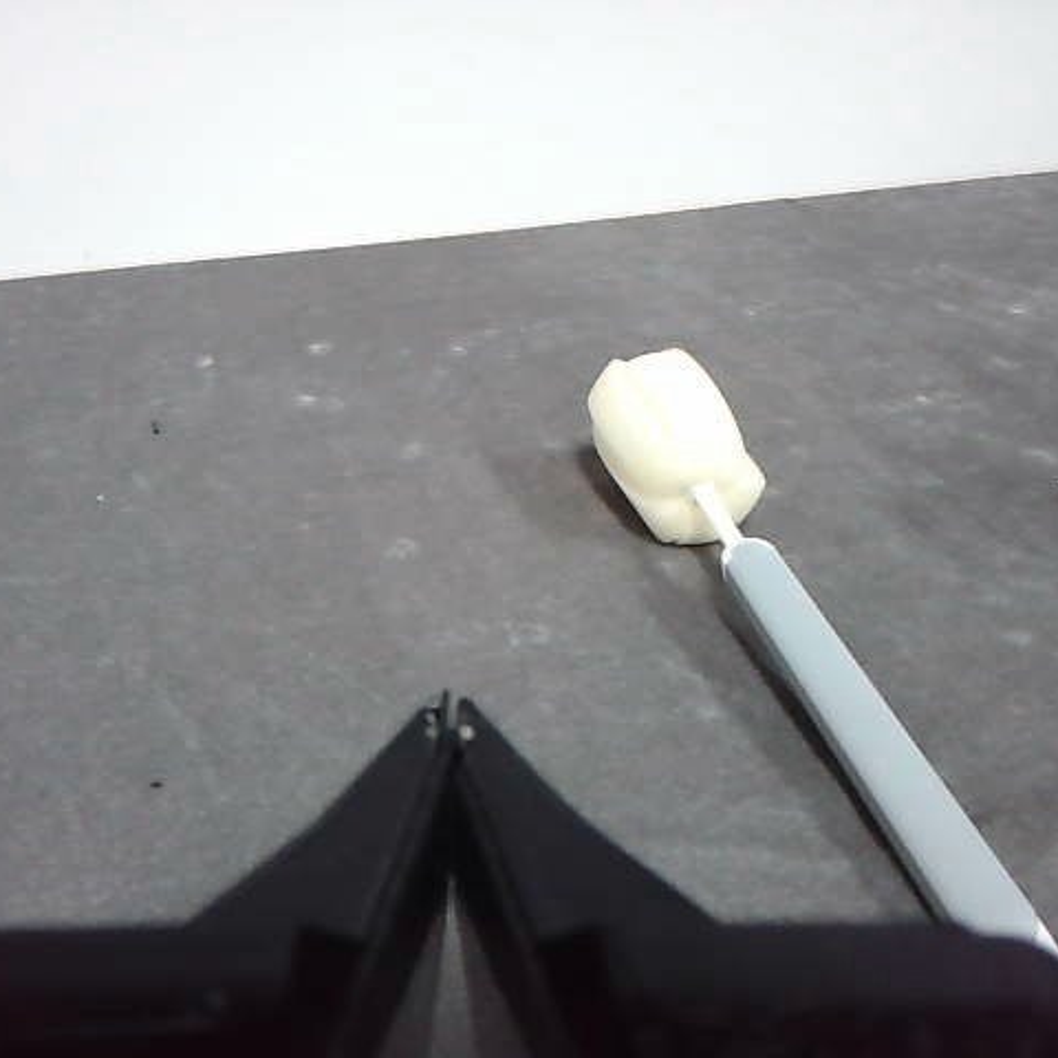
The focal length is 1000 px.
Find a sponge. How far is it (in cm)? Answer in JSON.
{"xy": [664, 424], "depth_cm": 38.0}
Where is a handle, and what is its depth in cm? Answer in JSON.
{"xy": [933, 836], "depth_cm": 25.0}
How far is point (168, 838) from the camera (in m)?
0.275
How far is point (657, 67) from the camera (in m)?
0.719
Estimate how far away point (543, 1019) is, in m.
0.073
